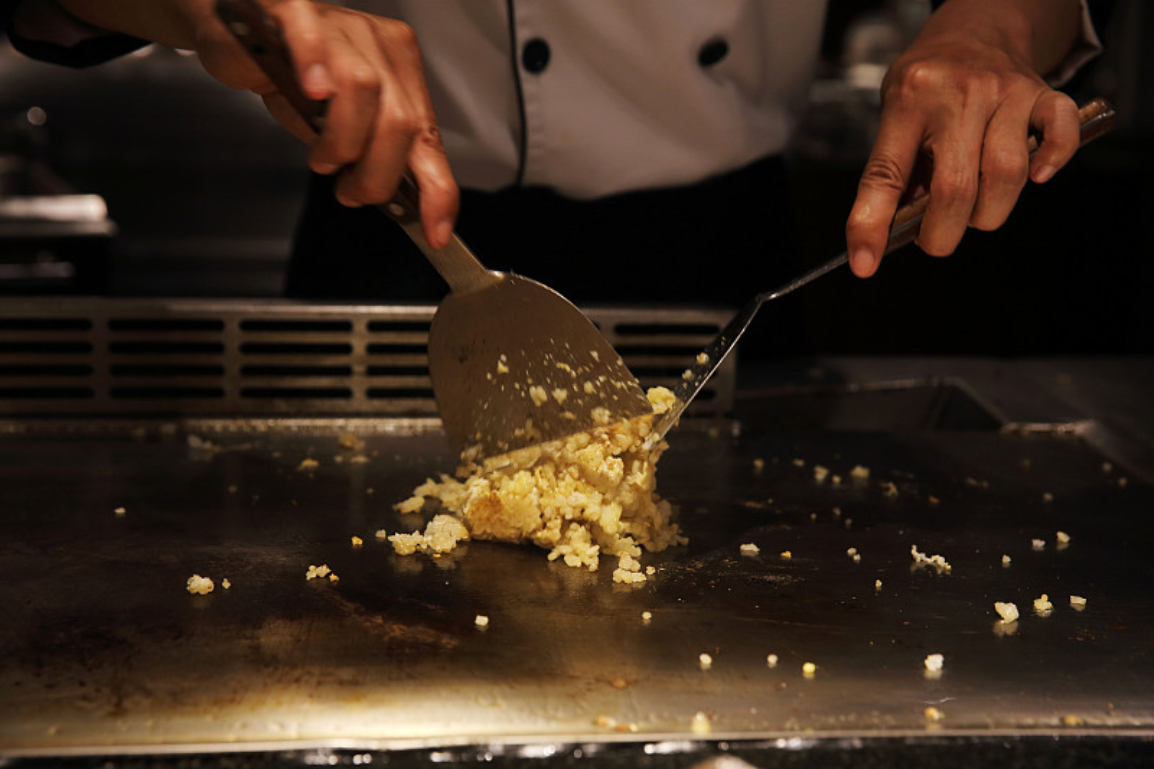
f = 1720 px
For the spatula blade at pixel (524, 370), the width is 4.0 inches.
The spatula blade at pixel (524, 370) and the metal spatula at pixel (902, 235) are 7.2 inches apart.
